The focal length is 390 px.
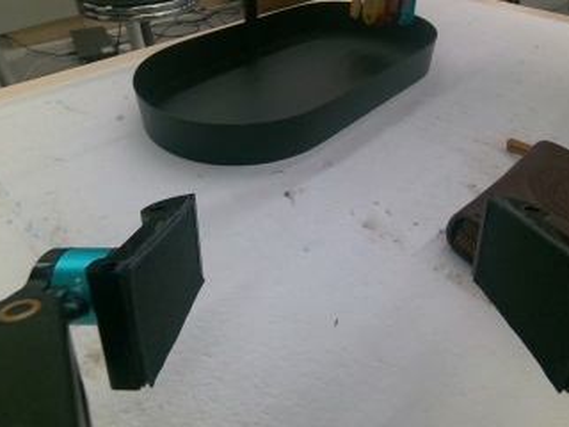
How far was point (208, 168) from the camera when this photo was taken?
25.0cm

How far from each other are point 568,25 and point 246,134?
0.47 metres

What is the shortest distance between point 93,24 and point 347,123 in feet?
7.58

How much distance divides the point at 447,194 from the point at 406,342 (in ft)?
0.35

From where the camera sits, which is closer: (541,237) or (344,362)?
(541,237)

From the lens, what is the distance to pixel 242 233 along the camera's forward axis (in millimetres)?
208

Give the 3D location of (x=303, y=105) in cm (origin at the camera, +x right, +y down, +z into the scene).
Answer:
(1.5, -8.6, 30.8)

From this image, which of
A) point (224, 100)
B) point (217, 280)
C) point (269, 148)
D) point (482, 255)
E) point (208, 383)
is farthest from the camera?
point (224, 100)

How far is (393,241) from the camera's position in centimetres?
20.2

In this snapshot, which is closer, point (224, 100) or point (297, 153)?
point (297, 153)

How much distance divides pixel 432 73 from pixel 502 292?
12.35 inches

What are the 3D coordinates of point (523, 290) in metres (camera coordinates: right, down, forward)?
(0.054, 0.017, 0.083)

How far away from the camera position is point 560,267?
0.236 feet

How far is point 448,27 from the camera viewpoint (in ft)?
1.48

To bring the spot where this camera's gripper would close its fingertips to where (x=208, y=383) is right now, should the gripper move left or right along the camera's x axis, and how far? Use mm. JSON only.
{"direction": "left", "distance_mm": 44}

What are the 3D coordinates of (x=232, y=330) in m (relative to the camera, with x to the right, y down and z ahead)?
(-0.022, 0.050, 0.166)

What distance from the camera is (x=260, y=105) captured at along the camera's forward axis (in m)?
0.31

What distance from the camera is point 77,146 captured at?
0.27 meters

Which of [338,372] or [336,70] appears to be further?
[336,70]

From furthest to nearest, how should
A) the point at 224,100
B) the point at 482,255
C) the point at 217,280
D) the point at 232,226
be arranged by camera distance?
1. the point at 224,100
2. the point at 232,226
3. the point at 217,280
4. the point at 482,255

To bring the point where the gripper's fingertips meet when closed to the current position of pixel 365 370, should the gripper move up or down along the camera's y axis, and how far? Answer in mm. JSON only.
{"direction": "down", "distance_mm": 55}

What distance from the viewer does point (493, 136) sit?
0.902 feet

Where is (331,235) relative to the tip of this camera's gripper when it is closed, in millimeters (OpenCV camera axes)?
(10, 4, 92)

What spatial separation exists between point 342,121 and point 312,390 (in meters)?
0.19

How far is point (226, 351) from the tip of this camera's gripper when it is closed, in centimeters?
7.8

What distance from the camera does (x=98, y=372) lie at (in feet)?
0.50

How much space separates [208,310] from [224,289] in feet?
0.04
